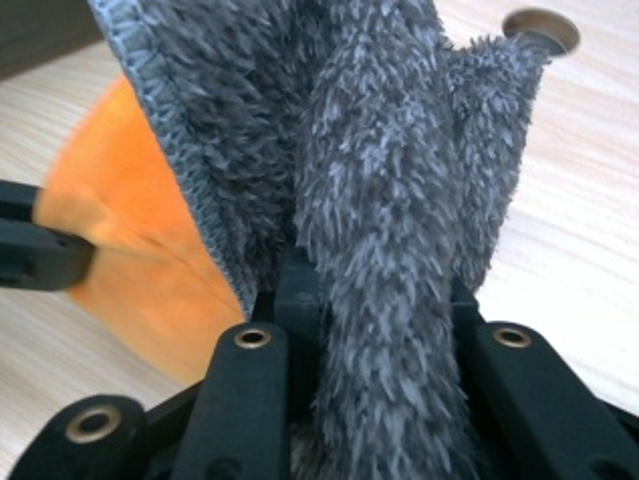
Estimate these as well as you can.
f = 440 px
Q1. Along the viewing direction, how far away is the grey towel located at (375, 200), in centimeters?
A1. It's about 7.5 centimetres away.

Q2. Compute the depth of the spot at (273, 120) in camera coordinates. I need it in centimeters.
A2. It's about 9.2 centimetres away.

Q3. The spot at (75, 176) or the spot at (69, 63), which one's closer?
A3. Should be the spot at (75, 176).

